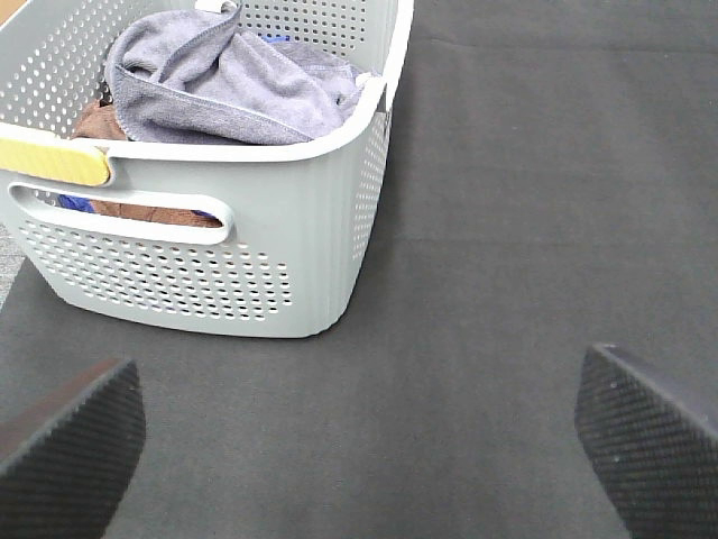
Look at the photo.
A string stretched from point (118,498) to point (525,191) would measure 46.6 cm.
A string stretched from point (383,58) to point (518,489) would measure 41.1 cm.
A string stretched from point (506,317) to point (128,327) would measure 28.5 cm.
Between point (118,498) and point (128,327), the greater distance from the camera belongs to point (128,327).
